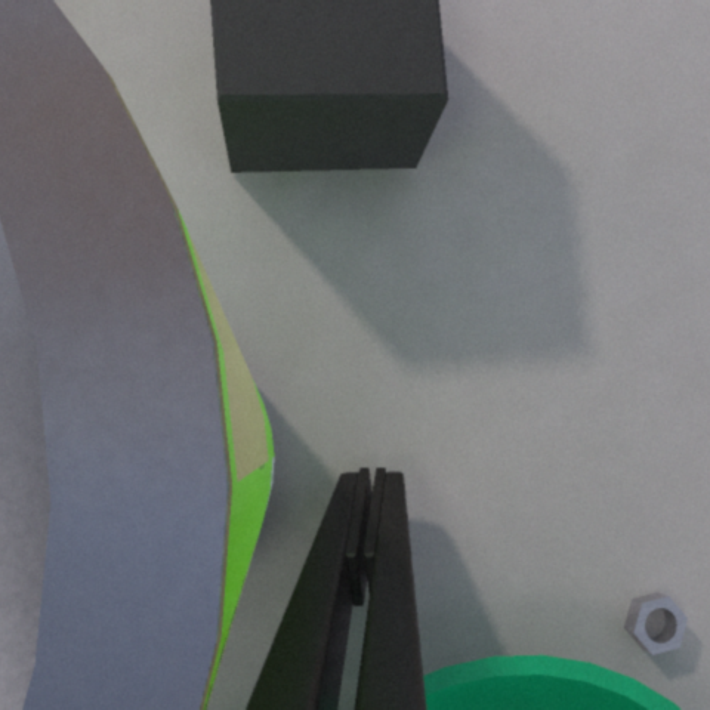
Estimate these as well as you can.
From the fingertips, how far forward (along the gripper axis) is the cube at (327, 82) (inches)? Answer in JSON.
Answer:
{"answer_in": 0.7}
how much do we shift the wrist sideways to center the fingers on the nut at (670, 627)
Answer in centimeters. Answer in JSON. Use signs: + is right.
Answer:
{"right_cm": 5.5}
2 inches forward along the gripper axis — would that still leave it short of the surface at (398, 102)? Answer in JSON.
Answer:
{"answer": false}
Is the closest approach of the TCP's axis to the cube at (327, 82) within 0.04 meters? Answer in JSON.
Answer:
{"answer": false}
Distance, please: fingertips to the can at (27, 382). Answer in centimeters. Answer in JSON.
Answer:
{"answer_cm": 13.2}
